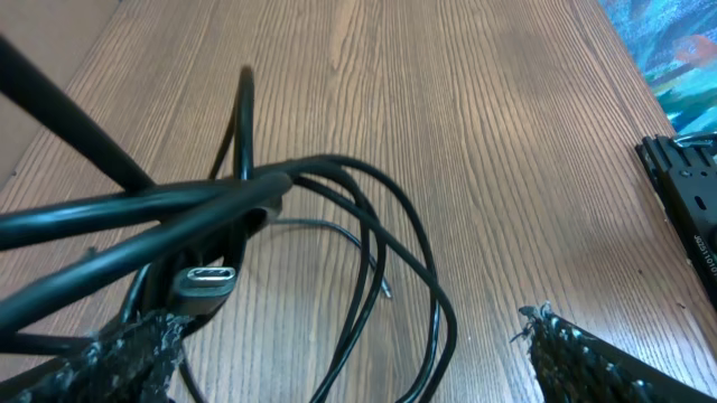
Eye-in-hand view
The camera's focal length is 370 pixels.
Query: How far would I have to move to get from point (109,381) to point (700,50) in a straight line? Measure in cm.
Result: 113.2
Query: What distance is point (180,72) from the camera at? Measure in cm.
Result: 52.1
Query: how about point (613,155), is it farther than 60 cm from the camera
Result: no
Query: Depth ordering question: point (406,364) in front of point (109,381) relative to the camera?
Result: no
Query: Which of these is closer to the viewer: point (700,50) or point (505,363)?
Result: point (505,363)
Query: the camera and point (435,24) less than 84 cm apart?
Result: yes
